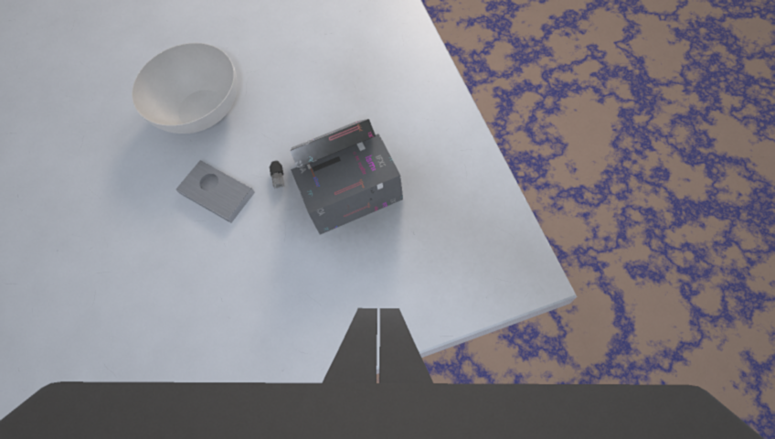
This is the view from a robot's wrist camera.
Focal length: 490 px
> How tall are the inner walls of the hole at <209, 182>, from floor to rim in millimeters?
6mm
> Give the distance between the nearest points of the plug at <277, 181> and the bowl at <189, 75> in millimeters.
80mm
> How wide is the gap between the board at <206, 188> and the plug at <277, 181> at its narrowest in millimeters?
23mm
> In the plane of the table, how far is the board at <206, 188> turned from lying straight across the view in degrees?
31°
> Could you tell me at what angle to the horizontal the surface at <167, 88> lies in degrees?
46°
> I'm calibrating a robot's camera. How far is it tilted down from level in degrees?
65°
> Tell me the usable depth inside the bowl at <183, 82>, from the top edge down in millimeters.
48mm
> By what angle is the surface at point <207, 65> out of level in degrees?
54°
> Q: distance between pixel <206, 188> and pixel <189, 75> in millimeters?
165mm
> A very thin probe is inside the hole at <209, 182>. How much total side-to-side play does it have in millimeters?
22mm
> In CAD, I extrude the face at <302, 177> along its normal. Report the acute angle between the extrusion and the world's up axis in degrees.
0°
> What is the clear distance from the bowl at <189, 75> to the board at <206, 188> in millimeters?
33mm
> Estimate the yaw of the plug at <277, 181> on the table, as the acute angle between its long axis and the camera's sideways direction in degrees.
77°
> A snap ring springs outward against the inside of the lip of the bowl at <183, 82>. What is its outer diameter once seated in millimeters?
120mm
